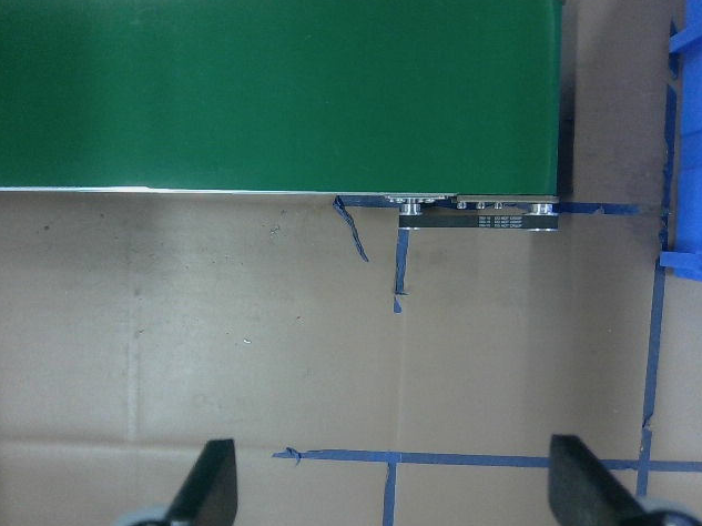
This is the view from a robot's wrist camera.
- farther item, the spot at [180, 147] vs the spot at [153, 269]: the spot at [153, 269]
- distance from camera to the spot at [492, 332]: 478 millimetres
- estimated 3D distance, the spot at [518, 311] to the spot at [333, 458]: 222 millimetres
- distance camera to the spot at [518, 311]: 476 millimetres
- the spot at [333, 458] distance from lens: 487 millimetres
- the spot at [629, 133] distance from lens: 464 millimetres
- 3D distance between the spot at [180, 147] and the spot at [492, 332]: 315 millimetres
